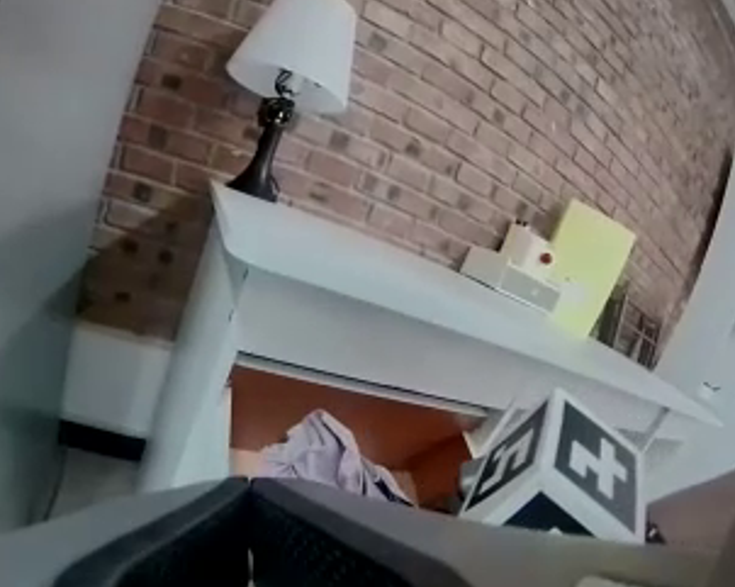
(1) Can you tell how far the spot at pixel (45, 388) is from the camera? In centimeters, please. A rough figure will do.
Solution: 46 centimeters.
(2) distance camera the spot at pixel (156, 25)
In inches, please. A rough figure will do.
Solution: 21 inches.
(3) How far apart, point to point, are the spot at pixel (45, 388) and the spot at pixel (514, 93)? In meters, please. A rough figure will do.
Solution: 1.24 meters.
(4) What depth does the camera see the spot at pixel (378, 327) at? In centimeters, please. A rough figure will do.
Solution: 28 centimeters.
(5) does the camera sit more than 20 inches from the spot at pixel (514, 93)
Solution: Yes.
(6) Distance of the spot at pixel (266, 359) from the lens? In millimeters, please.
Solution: 270 millimeters.
